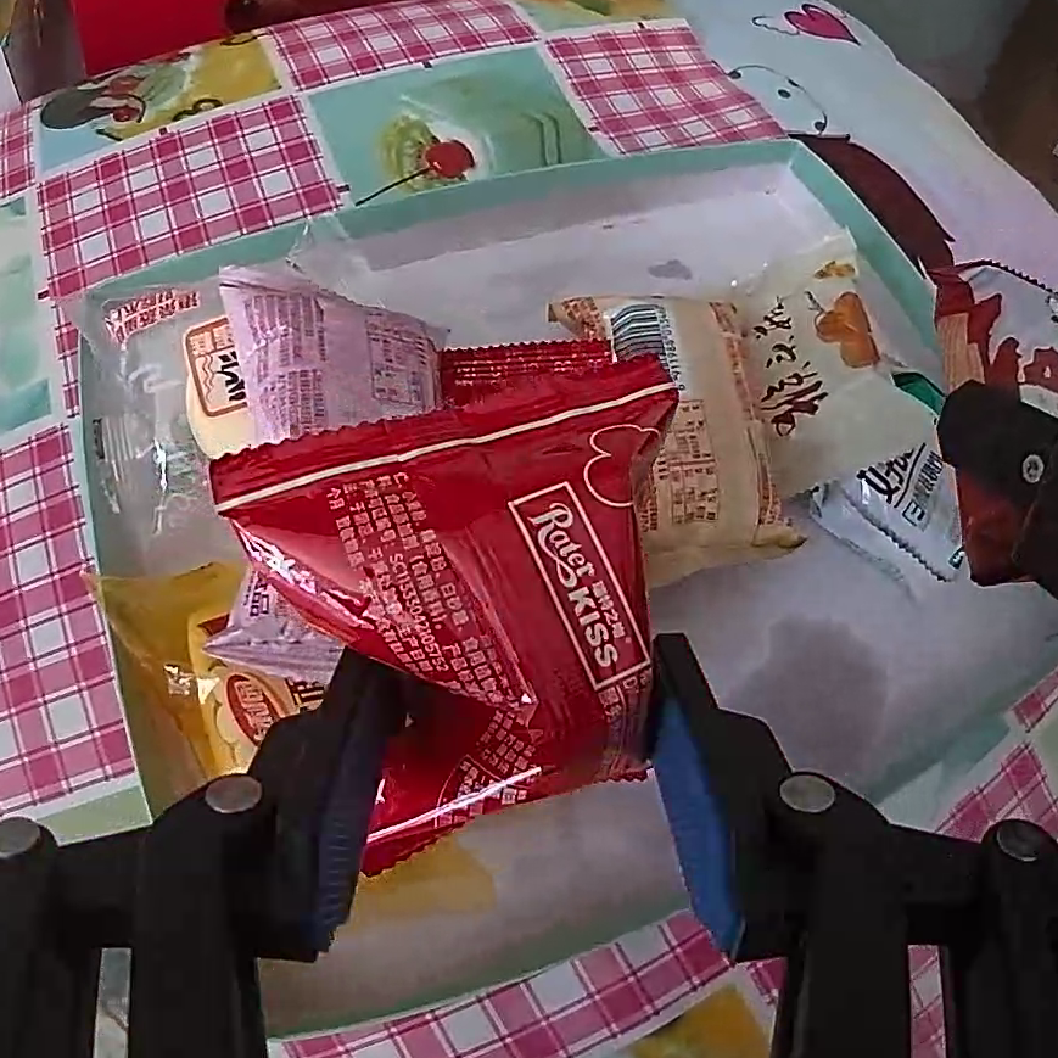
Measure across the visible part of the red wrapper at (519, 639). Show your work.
Physical size ≈ 5.9 cm
Endpoints: (432, 412), (575, 785)
Apparent size = √((575 - 432)² + (785 - 412)²) = 399 px
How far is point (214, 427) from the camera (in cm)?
18.5
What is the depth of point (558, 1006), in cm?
16.2
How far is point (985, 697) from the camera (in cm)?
20.8
